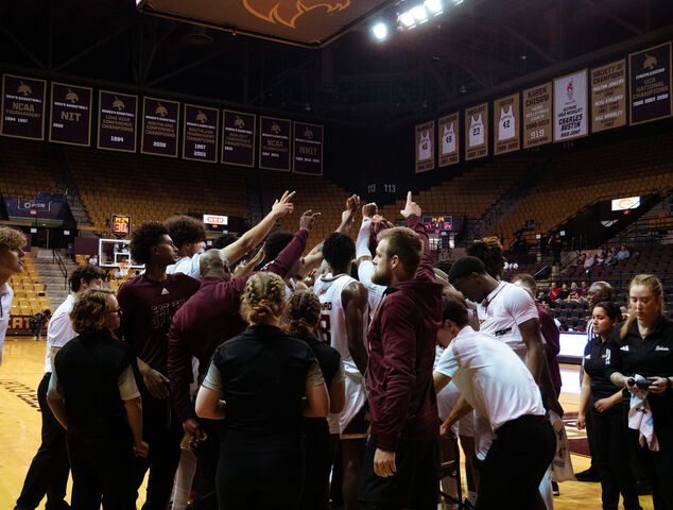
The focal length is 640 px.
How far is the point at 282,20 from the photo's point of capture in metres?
5.61

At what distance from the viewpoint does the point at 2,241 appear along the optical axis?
10.1 feet

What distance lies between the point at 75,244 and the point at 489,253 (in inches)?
675

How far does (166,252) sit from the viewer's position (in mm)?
3342

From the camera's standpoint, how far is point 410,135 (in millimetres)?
23344

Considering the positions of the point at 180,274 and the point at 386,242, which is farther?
the point at 180,274

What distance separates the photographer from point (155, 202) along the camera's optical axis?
22.1m

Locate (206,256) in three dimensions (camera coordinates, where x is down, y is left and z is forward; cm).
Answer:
(1, 66, 322)

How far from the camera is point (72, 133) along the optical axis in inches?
669

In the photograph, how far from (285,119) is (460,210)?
7.32 m

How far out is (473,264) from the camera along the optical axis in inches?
138

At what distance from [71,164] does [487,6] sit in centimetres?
1450

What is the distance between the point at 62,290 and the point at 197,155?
236 inches

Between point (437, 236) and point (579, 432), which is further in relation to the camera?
point (437, 236)

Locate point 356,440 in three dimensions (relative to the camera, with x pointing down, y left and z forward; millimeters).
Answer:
(1062, -113, 3641)

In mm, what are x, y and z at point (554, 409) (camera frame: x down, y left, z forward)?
(890, -1257, 3660)

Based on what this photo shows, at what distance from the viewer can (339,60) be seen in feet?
70.6

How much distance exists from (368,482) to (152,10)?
174 inches

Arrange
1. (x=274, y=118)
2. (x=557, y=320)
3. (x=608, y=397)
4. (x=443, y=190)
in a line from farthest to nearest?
(x=443, y=190)
(x=274, y=118)
(x=557, y=320)
(x=608, y=397)

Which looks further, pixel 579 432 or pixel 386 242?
pixel 579 432

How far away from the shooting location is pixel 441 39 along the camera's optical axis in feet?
58.3

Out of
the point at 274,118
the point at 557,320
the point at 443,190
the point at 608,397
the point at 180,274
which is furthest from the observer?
the point at 443,190

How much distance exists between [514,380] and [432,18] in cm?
1351
